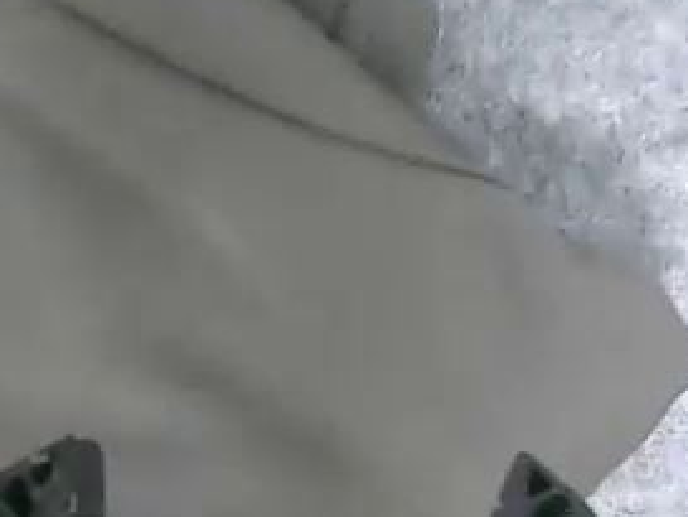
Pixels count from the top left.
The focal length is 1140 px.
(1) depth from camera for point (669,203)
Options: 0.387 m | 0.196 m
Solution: 0.196 m
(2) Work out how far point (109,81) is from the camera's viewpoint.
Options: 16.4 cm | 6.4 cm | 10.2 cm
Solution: 16.4 cm
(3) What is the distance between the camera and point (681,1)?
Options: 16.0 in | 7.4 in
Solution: 7.4 in
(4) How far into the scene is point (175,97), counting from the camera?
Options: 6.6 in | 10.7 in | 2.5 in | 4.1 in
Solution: 6.6 in
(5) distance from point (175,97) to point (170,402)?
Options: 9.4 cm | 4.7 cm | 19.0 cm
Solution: 4.7 cm
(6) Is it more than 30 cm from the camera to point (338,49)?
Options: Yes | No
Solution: No
